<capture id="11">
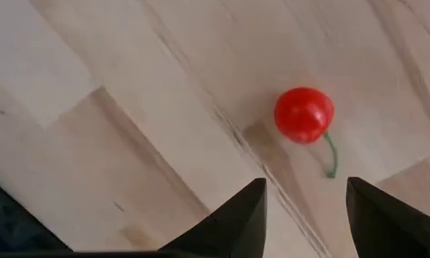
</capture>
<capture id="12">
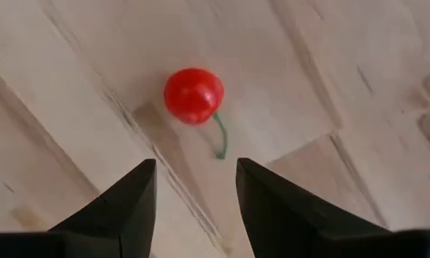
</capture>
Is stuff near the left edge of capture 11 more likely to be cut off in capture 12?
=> Yes.
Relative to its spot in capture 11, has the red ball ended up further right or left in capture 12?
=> Left.
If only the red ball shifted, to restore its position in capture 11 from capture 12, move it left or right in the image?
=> Right.
